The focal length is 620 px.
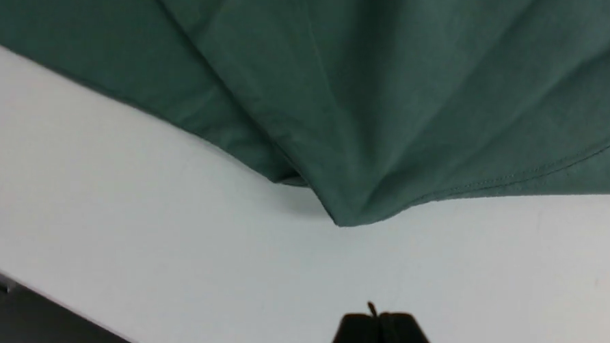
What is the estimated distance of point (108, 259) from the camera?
328 mm

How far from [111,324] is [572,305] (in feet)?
0.756

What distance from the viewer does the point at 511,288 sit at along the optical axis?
293mm

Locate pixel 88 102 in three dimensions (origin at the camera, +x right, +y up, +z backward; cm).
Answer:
(-11.3, 3.6, -33.9)

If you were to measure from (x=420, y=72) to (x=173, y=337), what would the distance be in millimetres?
182

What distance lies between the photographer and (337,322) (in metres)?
0.306

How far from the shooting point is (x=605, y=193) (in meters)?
0.286

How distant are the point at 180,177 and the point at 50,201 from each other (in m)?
0.070

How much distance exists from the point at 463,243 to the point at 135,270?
168 millimetres

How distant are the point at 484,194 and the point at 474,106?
0.043 m

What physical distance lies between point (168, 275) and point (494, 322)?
0.165m

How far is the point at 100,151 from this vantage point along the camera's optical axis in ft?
1.098

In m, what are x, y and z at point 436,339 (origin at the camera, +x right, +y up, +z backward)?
(0.064, -0.082, -0.297)

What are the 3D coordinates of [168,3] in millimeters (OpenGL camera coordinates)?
(-70, 87, -332)

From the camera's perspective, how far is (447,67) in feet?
0.984

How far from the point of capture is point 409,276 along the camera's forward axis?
302mm

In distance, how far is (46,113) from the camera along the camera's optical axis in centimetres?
34.2

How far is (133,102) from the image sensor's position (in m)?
0.332
